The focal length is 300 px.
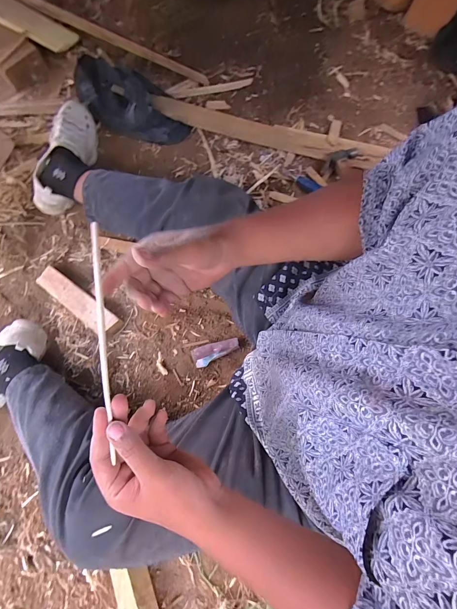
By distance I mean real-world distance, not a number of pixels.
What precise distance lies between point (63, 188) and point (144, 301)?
58.2 centimetres

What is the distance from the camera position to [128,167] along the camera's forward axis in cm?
89.1

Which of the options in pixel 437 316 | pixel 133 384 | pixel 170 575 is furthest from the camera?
pixel 133 384

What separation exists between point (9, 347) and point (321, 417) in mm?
664

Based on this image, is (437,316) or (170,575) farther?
(170,575)

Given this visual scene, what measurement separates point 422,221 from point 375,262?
51 millimetres

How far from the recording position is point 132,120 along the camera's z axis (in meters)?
0.851

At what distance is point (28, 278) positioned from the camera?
76.2cm

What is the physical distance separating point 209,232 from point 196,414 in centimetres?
30.3

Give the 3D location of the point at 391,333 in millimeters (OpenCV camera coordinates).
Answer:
(134, 26, 252)

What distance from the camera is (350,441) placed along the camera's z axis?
0.843 feet

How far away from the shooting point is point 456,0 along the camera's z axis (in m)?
1.063

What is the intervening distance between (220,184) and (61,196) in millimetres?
440

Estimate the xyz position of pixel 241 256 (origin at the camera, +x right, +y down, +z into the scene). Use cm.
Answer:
(1.5, -5.5, 36.9)

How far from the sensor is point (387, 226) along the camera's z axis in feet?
1.095

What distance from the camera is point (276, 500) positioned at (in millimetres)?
388

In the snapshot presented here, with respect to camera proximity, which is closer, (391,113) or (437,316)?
(437,316)

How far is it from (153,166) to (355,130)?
557 millimetres

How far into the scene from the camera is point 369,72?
941 mm

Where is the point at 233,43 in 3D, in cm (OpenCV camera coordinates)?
(1.1, -82.3, 103.2)

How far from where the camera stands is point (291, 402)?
1.041 feet

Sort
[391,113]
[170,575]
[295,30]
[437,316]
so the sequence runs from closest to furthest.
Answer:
[437,316] → [170,575] → [391,113] → [295,30]

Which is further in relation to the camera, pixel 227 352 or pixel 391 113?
pixel 391 113
